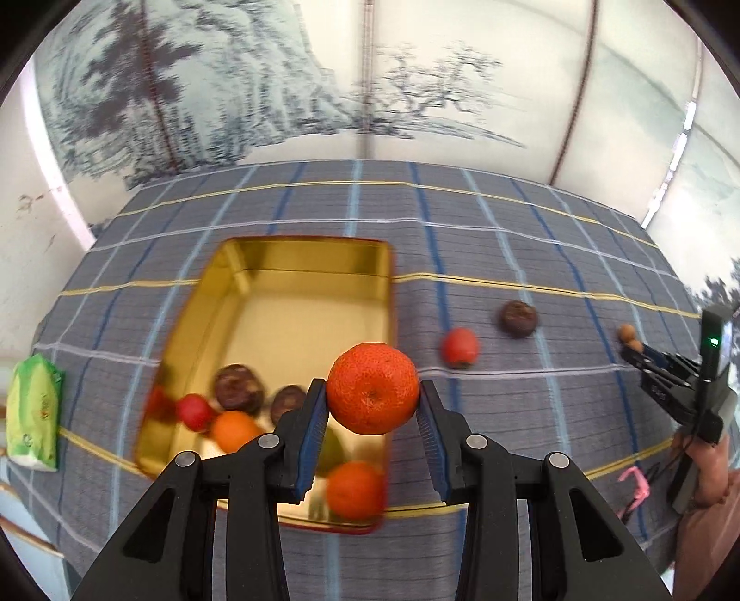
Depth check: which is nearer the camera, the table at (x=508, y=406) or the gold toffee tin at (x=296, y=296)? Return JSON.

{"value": "table"}

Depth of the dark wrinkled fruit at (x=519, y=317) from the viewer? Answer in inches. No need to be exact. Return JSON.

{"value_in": 10}

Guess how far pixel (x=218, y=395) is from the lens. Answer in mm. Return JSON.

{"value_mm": 189}

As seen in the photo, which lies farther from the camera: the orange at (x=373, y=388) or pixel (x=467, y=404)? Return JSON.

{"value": "pixel (x=467, y=404)"}

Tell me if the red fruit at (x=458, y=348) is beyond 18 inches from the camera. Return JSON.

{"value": false}

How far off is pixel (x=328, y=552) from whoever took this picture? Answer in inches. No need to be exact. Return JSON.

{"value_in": 6}

